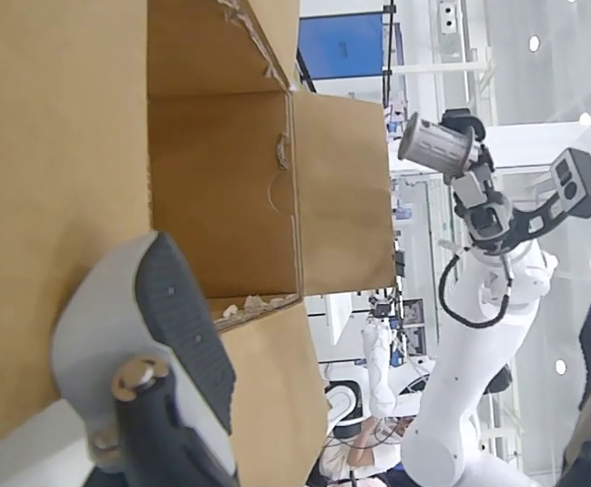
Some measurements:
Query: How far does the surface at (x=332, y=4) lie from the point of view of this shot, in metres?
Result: 3.67 m
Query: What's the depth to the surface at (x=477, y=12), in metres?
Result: 5.97 m
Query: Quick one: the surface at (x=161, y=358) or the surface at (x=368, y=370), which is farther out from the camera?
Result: The surface at (x=368, y=370)
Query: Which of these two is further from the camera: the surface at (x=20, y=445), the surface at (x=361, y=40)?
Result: The surface at (x=361, y=40)
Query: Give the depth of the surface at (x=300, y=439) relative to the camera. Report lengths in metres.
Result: 0.34 m
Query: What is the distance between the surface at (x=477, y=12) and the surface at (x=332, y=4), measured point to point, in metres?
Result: 3.55 m
